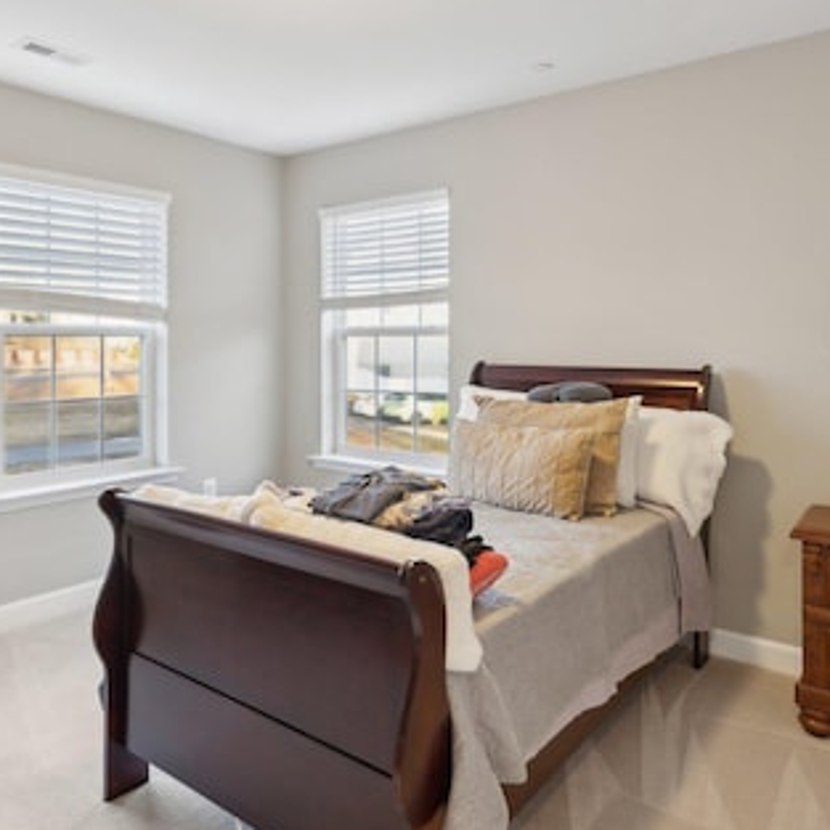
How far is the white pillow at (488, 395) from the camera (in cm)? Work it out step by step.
Opposite edges: (459, 390), (526, 399)
Physical size: about 31.2 cm
Apparent size = sqrt((526 - 459)^2 + (399 - 390)^2) = 68 px
Focal length: about 770 px
Depth = focal length * physical size / apparent size = 770 * 31.2 / 68 = 353.3 cm
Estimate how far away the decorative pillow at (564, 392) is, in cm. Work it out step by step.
Opposite edges: (527, 392), (612, 392)
Physical size: about 36.0 cm
Apparent size = 612 - 527 = 85 px
Depth = focal length * physical size / apparent size = 770 * 36.0 / 85 = 326.1 cm
